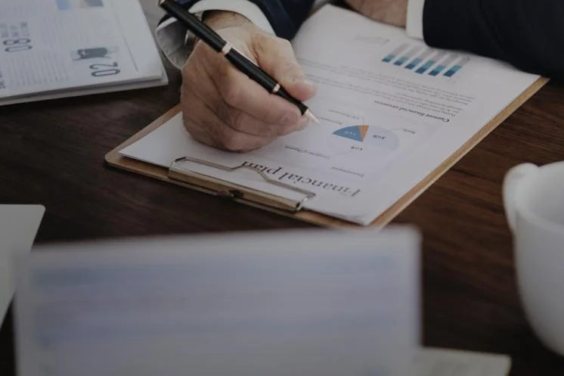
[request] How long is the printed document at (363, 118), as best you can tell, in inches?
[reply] Around 11 inches.
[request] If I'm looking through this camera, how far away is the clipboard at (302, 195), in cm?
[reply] Around 97 centimeters.
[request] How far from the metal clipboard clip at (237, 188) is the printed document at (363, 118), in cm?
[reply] Around 12 centimeters.
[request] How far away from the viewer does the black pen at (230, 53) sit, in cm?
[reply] Around 102 centimeters.
